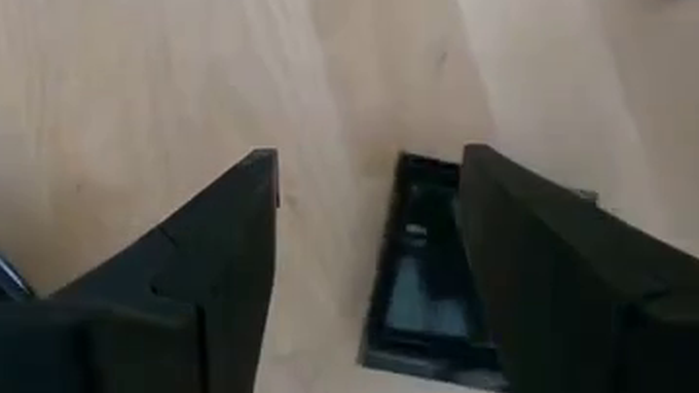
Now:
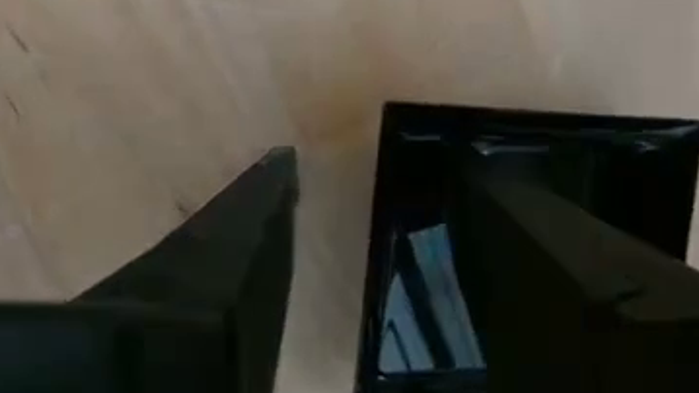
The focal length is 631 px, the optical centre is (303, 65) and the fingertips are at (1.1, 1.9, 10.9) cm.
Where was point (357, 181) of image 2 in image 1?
[383, 201]
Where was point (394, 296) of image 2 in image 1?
[404, 269]
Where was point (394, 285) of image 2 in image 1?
[401, 263]
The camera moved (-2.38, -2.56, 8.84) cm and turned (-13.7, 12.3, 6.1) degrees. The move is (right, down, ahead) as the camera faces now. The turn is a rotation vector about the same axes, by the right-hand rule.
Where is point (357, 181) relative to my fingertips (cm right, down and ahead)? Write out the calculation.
In image 1: (383, 201)
Lens distortion: small
With the camera's turn undone = (383, 201) rotated by (13.7, -12.3, -6.1) degrees = (252, 46)
Disparity in y = 46 − 181 = -135 px
Pixels from centre = 46 − 65 = -19 px
Depth = (focal length × move down − pixels from centre × move ahead) / disparity = (631 × (-2.56) − (-19) × 8.84) / (-135) = (-1615.36 − (-167.96)) / (-135) = -1447.4 / (-135) = 10.7 cm
Right of the camera = (x − centre x) × depth / focal length = (357 − 303) × 10.7 / 631 = 0.9 cm
Down from the camera = (y − centre y) × depth / focal length = (181 − 65) × 10.7 / 631 = 2.0 cm
From the fingertips = (right, down, depth) − fingertips = (0.9, 2.0, 10.7) − (1.1, 1.9, 10.9) = (-0.2, 0.1, -0.2) cm
Would closing now pinch that exact spot? yes
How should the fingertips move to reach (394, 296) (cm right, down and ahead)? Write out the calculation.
In image 1: (404, 269)
Lens distortion: small
With the camera's turn undone = (404, 269) rotated by (13.7, -12.3, -6.1) degrees = (278, 106)
Disparity in y = 106 − 296 = -190 px
Pixels from centre = 106 − 65 = 41 px
Depth = (focal length × move down − pixels from centre × move ahead) / disparity = (631 × (-2.56) − 41 × 8.84) / (-190) = (-1615.36 − 362.44) / (-190) = -1977.8 / (-190) = 10.4 cm
Right of the camera = (x − centre x) × depth / focal length = (394 − 303) × 10.4 / 631 = 1.5 cm
Down from the camera = (y − centre y) × depth / focal length = (296 − 65) × 10.4 / 631 = 3.8 cm
From the fingertips = (right, down, depth) − fingertips = (1.5, 3.8, 10.4) − (1.1, 1.9, 10.9) = (0.4, 1.9, -0.5) cm
Would closing now pinch that exact spot? maybe
